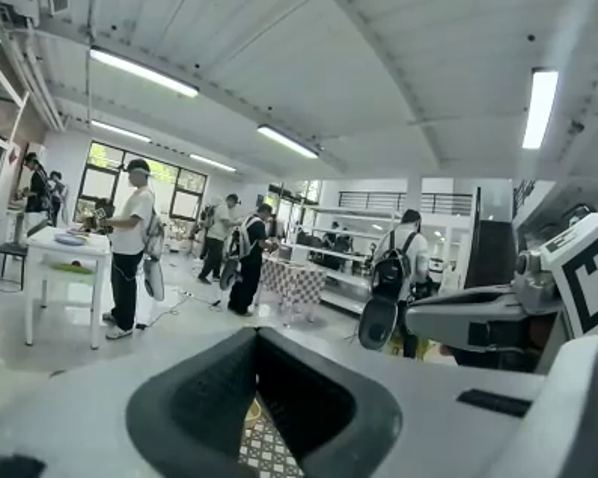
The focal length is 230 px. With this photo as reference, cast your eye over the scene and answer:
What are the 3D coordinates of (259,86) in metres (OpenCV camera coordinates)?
(-0.425, -1.888, 2.430)

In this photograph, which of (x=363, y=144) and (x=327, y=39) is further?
(x=363, y=144)

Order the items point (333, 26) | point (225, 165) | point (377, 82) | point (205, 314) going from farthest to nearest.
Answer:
point (225, 165)
point (205, 314)
point (377, 82)
point (333, 26)

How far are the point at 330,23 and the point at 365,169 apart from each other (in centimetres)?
327.8

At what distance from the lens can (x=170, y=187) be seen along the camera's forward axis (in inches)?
175.56

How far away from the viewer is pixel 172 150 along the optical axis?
4254 mm

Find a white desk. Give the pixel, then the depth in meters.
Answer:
(82, 254), 1.103 meters

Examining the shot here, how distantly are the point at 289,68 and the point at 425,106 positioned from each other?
163.0cm

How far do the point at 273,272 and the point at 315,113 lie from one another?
2.338 m

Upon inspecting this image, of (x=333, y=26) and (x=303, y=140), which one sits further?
(x=303, y=140)

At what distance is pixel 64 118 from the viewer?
2886 mm

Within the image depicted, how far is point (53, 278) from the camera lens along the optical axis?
3.313ft

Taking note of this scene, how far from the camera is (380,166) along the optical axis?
431.5 centimetres

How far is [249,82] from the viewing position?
234.4 cm

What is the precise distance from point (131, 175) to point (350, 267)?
14.329 feet

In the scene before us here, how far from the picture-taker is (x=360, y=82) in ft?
7.033

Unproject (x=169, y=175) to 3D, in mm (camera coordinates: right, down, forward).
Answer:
(-2856, -1400, 4389)

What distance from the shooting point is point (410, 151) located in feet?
11.294
